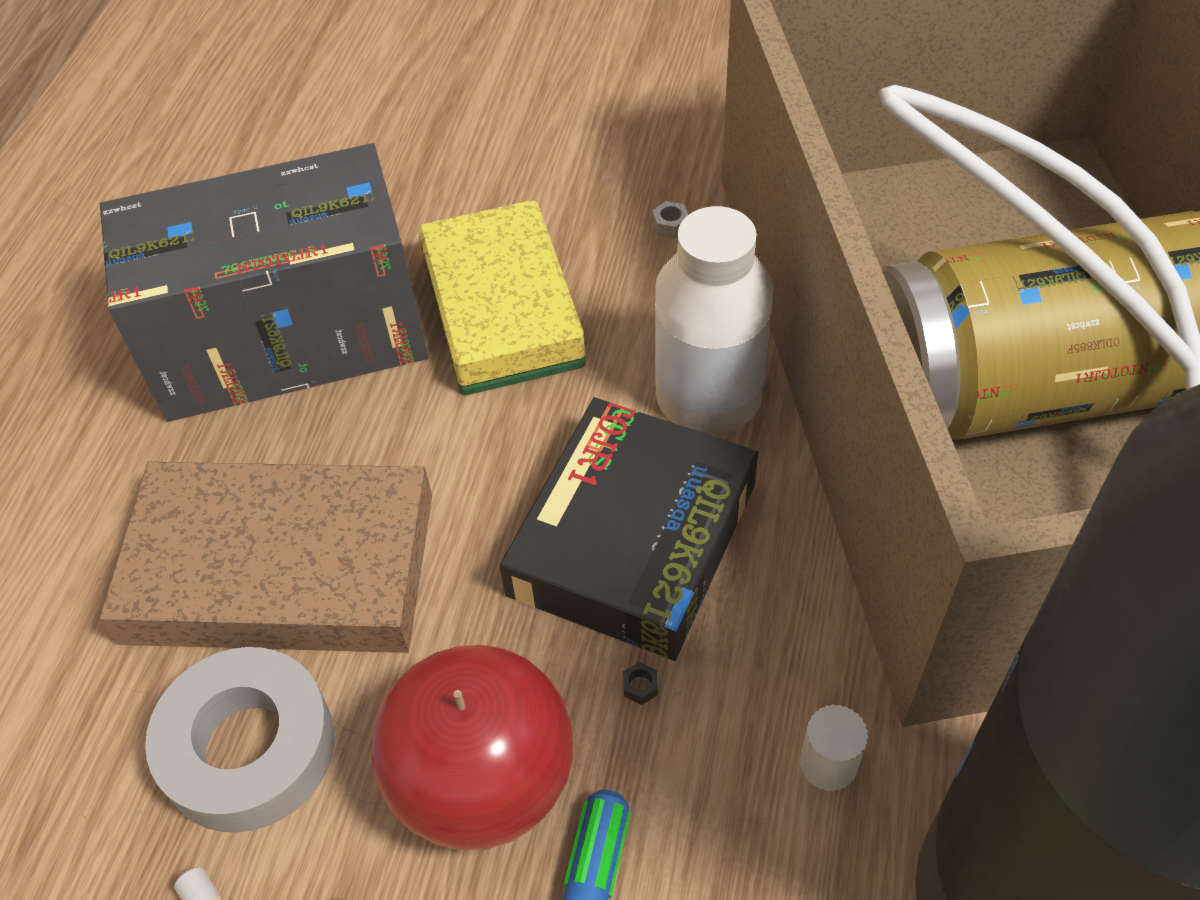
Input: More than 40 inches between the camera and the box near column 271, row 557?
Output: no
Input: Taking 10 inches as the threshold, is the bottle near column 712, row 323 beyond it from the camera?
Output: yes
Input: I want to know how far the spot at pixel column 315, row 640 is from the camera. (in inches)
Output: Approximately 19.5 inches.
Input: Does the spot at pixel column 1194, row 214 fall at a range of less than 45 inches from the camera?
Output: yes
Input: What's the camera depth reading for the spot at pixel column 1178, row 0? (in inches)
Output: Roughly 21.8 inches from the viewpoint.
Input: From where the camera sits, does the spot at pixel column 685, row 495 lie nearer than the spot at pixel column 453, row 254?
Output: yes
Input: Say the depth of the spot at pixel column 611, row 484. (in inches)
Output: Close to 20.1 inches.
